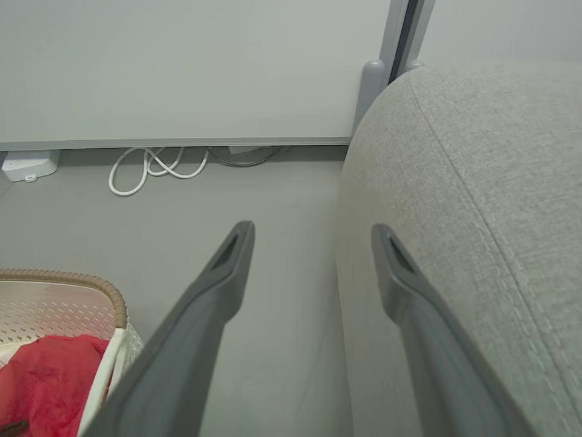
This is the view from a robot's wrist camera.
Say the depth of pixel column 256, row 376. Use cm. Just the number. 40.1
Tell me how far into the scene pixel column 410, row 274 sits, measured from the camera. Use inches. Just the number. 3.1
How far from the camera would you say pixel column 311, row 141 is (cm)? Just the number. 63.6
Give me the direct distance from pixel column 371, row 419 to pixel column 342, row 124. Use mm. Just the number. 527
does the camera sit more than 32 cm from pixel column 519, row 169 no
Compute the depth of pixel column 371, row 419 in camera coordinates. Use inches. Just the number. 8.4
